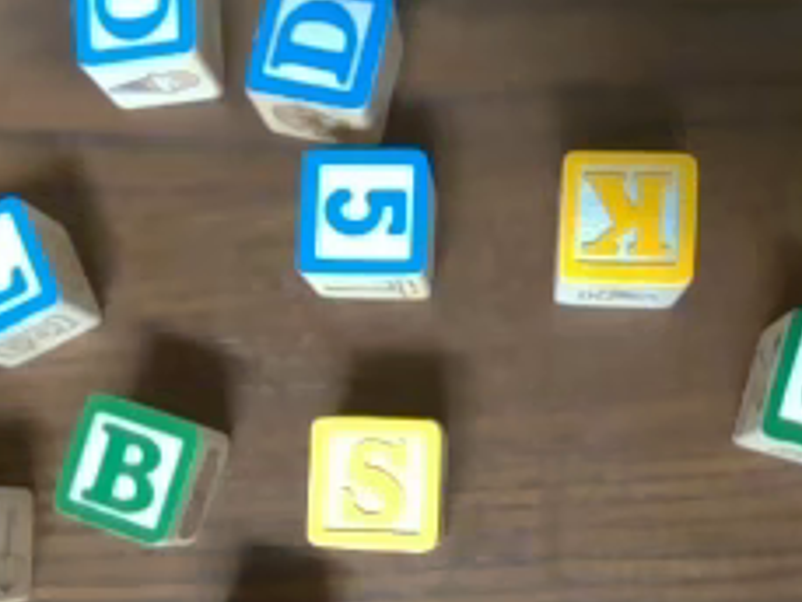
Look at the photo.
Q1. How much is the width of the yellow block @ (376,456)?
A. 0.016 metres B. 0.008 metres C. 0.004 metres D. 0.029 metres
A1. D. 0.029 metres

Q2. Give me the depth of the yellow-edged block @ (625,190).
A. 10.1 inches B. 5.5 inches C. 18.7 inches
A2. A. 10.1 inches

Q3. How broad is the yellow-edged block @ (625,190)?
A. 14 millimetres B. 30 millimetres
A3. B. 30 millimetres

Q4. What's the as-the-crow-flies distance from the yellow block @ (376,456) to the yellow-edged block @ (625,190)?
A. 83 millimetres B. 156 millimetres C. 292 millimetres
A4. A. 83 millimetres

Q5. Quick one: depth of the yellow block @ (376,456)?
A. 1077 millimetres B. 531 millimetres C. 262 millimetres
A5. C. 262 millimetres

